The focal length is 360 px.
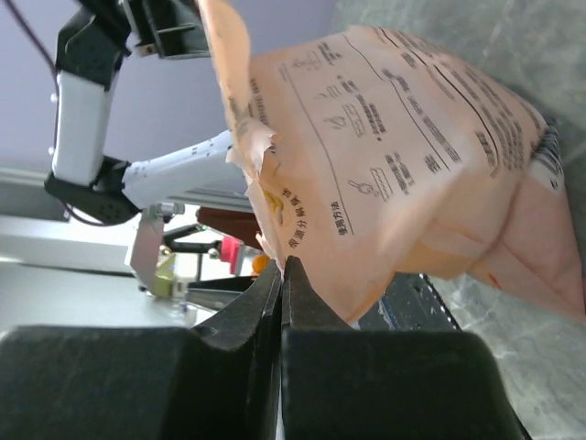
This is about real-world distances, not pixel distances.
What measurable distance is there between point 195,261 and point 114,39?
99.93 inches

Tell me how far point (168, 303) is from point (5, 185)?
7.257ft

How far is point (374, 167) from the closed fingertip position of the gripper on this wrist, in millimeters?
68

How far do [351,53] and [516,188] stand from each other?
13.7 cm

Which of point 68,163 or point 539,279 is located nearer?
point 539,279

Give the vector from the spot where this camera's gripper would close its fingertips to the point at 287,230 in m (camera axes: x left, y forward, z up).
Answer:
(0.000, 0.005, 0.013)

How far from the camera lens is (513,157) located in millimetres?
187

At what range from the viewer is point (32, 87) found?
696 mm

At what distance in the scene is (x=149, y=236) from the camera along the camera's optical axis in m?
1.001

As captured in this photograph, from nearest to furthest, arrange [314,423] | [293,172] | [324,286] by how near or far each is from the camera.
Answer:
[314,423] < [324,286] < [293,172]

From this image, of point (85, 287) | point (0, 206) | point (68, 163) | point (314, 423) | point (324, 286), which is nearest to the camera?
point (314, 423)

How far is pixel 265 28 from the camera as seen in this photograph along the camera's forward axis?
2.372 ft

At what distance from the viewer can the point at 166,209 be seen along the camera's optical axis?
3.319 feet

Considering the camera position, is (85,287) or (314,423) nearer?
(314,423)

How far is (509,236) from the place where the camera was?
0.194 metres

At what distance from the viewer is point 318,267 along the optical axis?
5.86 inches

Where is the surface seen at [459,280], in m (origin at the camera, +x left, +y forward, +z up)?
(-0.118, 0.266, -0.047)

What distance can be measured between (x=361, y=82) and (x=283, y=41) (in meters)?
0.600

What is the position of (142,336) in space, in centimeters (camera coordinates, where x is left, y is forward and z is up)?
(1.5, 3.3, -1.1)

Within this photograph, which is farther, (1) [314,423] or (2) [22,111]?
(2) [22,111]

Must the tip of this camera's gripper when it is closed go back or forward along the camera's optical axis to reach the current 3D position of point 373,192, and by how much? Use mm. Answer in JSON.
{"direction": "forward", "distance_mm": 23}

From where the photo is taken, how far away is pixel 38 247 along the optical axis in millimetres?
2683

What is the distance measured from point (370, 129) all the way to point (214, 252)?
4.589 feet

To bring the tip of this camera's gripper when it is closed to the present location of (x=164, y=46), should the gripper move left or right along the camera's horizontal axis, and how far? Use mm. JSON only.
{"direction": "left", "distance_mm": 118}

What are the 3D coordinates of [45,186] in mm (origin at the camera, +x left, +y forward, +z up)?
(372, 520, 46)

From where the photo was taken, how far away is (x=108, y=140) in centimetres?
78.4

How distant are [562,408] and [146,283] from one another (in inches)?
37.85
